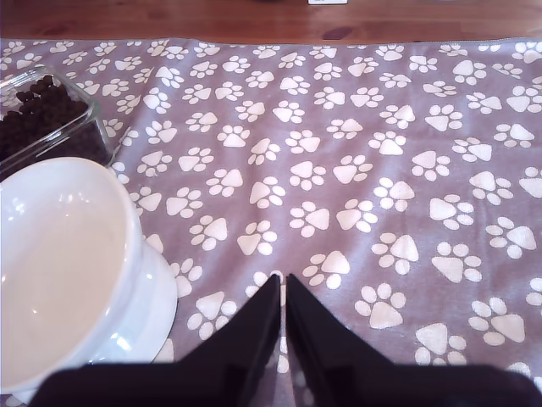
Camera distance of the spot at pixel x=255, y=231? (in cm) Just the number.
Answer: 29.3
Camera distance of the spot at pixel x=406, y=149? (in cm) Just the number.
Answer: 33.3
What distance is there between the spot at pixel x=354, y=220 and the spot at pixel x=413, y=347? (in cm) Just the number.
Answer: 9.8
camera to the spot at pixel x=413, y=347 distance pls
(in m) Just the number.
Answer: 0.228
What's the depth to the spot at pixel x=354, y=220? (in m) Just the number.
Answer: 0.291
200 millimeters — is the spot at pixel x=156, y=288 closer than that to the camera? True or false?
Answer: False.
